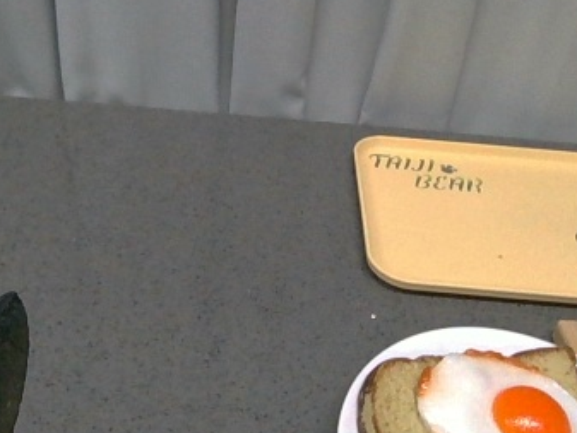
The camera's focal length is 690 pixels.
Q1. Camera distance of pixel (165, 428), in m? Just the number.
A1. 0.410

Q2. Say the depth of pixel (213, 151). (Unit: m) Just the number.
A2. 0.691

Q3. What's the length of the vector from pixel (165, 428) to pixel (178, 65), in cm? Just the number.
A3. 43.2

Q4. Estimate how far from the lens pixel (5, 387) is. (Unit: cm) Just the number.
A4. 8.8

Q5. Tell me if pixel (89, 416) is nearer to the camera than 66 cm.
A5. Yes.

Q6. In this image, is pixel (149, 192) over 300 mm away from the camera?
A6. Yes.

